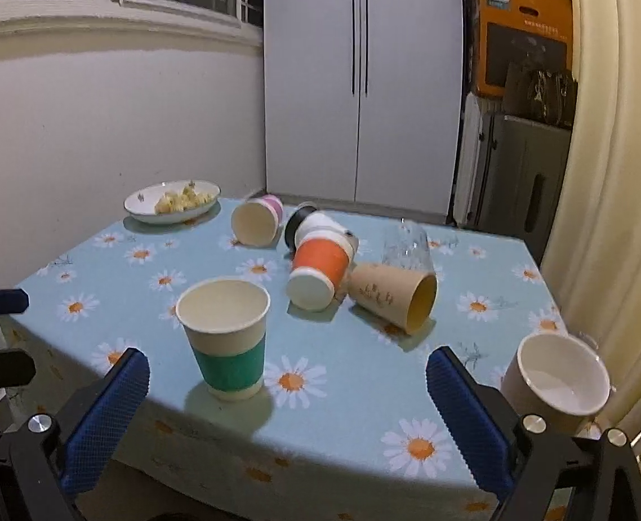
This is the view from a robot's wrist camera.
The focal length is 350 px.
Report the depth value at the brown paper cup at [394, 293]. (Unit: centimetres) 35.7 centimetres
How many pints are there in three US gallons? There are 24 pints in three US gallons.
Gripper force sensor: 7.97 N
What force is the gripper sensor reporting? 7.97 N
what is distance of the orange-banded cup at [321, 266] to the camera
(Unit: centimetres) 39.4 centimetres
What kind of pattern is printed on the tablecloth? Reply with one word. Floral
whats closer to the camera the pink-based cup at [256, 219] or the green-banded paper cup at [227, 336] the green-banded paper cup
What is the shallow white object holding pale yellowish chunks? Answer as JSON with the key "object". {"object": "dish"}
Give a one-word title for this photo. Tabletop
